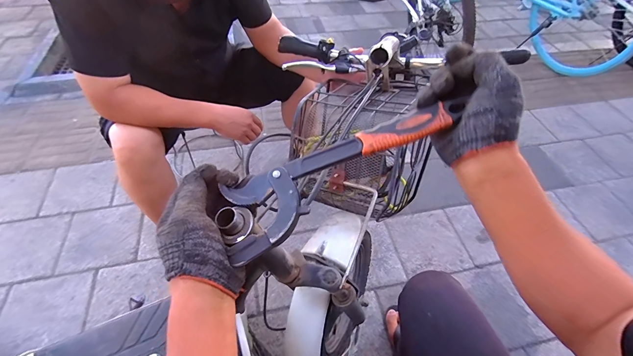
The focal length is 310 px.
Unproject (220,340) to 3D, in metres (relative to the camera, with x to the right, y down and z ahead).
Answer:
(-0.094, 0.160, 0.302)

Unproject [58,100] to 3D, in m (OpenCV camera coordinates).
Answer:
(-1.327, -0.399, 1.581)

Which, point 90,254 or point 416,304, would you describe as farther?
point 90,254

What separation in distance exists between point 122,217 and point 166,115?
0.650 meters

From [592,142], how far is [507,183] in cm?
158.2

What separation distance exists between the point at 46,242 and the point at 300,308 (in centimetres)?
103.1

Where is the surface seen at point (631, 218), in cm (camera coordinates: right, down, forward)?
(121.7, 15.6, 118.9)

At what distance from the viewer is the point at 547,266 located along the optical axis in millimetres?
333

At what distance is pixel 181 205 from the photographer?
0.317 metres

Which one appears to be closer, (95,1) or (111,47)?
(95,1)

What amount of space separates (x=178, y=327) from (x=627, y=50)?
2.381 m

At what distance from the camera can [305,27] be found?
1.994 metres

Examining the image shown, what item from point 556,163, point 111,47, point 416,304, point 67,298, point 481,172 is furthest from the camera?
point 556,163

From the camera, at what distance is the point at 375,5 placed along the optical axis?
2.300m

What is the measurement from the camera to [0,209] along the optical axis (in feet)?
3.697

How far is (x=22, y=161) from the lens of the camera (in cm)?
131.1

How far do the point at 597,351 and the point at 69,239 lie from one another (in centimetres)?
138.1

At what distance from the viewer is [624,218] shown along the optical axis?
118.2 centimetres

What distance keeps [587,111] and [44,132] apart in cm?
267.1

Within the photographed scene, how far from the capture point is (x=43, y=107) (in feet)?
5.033

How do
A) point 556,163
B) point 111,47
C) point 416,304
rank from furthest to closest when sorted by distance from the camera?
point 556,163
point 111,47
point 416,304

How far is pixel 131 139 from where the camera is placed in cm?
68.9

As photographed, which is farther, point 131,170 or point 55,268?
point 55,268
